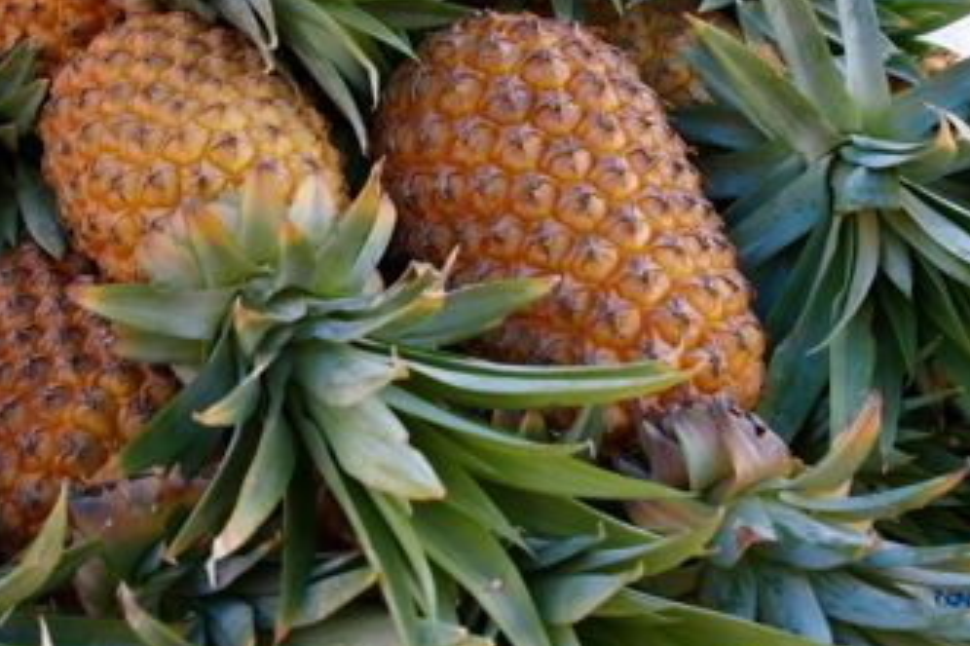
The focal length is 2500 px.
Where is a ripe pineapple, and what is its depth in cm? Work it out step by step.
Position in the image: (568, 203)
Opposite edges: (422, 45), (758, 396)
Apparent span = sqrt((758 - 422)**2 + (396 - 45)**2) = 486 px
Physical span ~ 15.4 cm
Distance from the camera = focal length * physical span / apparent span = 2500 * 15.4 / 486 = 79.2 cm
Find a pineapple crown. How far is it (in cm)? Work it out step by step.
Position in the image: (354, 401)
Opposite edges: (144, 255), (612, 530)
Apparent span = sqrt((612 - 144)**2 + (530 - 255)**2) = 543 px
Physical span ~ 15.2 cm
Distance from the camera = focal length * physical span / apparent span = 2500 * 15.2 / 543 = 70.0 cm
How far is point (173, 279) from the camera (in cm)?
71.5
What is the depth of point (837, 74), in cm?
80.1
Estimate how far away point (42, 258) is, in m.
0.818
